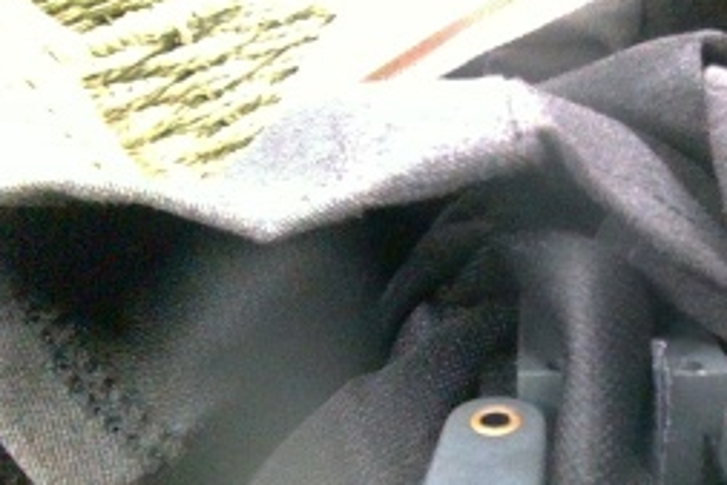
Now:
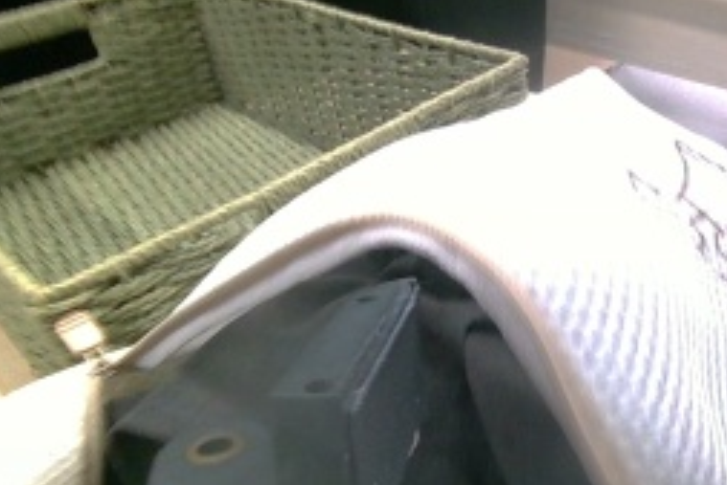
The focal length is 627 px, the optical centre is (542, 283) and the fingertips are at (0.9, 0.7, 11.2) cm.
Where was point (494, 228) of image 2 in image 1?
out of view
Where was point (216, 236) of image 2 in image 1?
out of view
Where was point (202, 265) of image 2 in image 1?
[282, 35]
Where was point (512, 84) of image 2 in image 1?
out of view
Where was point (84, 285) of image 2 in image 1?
[137, 39]
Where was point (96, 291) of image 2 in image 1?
[150, 51]
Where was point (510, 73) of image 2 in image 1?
out of view
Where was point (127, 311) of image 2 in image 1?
[193, 86]
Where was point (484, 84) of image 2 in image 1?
out of view
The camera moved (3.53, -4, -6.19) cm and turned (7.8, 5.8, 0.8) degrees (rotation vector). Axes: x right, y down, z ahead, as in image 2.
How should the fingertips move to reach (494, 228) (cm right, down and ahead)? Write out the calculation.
Match in image 1: out of view, so can't triangulate
Depth by eye ≈ 10.1 cm
Right of the camera = (x - centre x) · depth / focal length = (494 - 542) · 10.1 / 627 = -0.8 cm
Down from the camera = (y - centre y) · depth / focal length = (228 - 283) · 10.1 / 627 = -0.9 cm
From the fingertips = (right, down, depth) - fingertips = (-0.8, -0.9, 10.1) - (0.9, 0.7, 11.2) = (-1.7, -1.6, -1.1) cm
Would the fingertips close on that exact spot? no
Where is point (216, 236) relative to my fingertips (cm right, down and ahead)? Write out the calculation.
Match in image 1: out of view, so can't triangulate
Depth by eye ≈ 23.3 cm
Right of the camera = (x - centre x) · depth / focal length = (216 - 542) · 23.3 / 627 = -12.1 cm
Down from the camera = (y - centre y) · depth / focal length = (236 - 283) · 23.3 / 627 = -1.7 cm
From the fingertips = (right, down, depth) - fingertips = (-12.1, -1.7, 23.3) - (0.9, 0.7, 11.2) = (-13.0, -2.4, 12.1) cm
Would the fingertips close on that exact spot? no
